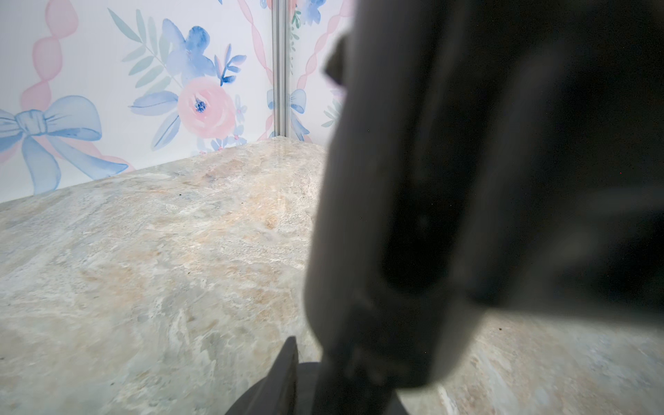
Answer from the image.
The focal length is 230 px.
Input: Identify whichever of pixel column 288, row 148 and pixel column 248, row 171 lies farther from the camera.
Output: pixel column 288, row 148
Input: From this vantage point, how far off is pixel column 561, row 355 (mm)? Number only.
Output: 182
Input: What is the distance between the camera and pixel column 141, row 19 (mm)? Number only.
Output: 393
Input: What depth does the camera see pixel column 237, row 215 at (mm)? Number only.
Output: 310
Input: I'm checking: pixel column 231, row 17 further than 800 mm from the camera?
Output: No.
